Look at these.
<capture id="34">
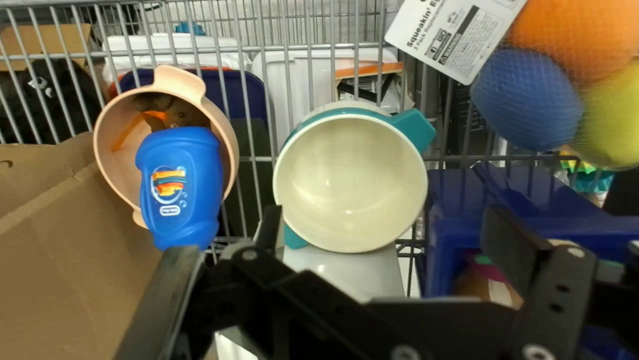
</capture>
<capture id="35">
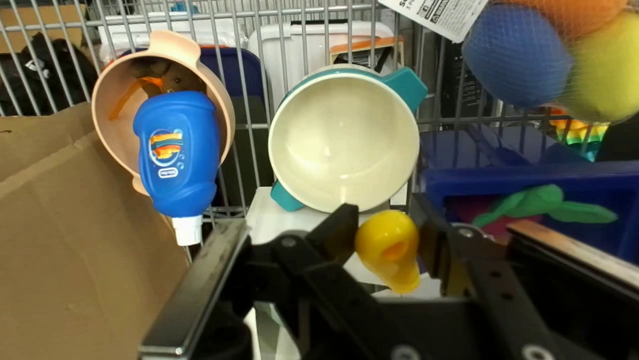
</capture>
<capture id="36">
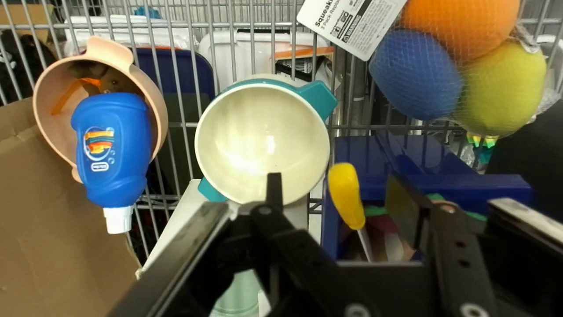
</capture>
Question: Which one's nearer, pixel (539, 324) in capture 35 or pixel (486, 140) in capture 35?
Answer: pixel (539, 324) in capture 35

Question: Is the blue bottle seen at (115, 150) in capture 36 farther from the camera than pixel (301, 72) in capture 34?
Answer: no

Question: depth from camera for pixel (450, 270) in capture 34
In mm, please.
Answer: 237 millimeters

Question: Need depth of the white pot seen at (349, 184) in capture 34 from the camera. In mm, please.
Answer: 333 millimeters

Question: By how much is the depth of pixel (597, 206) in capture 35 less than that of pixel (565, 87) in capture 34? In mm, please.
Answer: 35 millimeters

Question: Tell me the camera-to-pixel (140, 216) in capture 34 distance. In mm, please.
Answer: 332 millimeters

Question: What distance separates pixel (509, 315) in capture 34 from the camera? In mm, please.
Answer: 90 millimeters

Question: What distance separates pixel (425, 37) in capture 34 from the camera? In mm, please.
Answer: 280 millimeters

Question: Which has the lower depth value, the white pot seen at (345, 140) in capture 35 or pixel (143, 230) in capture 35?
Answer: the white pot seen at (345, 140) in capture 35

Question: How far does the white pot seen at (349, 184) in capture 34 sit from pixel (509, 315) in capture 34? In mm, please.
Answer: 245 millimeters

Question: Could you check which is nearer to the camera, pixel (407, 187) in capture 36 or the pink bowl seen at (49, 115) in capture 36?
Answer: pixel (407, 187) in capture 36

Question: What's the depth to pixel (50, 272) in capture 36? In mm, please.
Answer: 332 millimeters

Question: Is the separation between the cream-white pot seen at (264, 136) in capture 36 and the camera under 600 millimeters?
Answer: yes

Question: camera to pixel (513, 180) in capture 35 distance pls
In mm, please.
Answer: 219 millimeters

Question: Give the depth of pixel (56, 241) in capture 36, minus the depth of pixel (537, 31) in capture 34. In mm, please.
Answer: 86 millimeters

